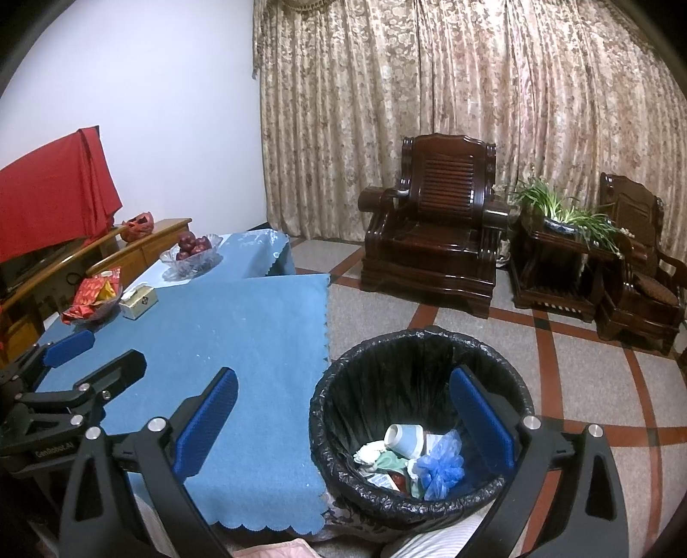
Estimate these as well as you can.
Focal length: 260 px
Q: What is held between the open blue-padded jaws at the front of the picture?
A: Nothing is held between them; the jaws are open and empty.
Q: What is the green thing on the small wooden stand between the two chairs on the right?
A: It is a potted plant with long, thin leaves.
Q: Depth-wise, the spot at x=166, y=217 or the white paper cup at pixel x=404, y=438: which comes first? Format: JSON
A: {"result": "white paper cup at pixel x=404, y=438"}
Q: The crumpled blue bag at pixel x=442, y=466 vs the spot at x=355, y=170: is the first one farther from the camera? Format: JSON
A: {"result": false}
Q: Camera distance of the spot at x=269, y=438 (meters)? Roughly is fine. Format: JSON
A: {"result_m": 0.34}
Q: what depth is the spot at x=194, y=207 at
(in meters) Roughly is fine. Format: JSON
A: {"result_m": 1.95}
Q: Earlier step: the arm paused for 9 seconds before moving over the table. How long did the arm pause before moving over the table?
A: The arm paused for 9 seconds.
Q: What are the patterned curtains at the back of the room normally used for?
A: They are normally used to cover windows, blocking light and giving privacy.
